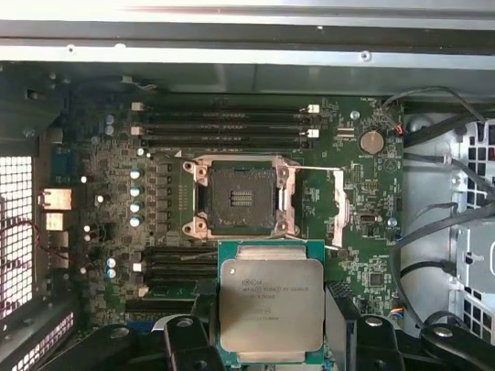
> How wide should I open the fingers to get around the dark square socket near (242, 198) (inches)? Roughly is fine.
2 inches
> Which of the dark square socket near (242, 198) and the cpu near (269, 300) is the camera farther from?
the dark square socket
> dist the dark square socket near (242, 198) to the cpu near (269, 300) (inches)? Roughly is fine.
7 inches
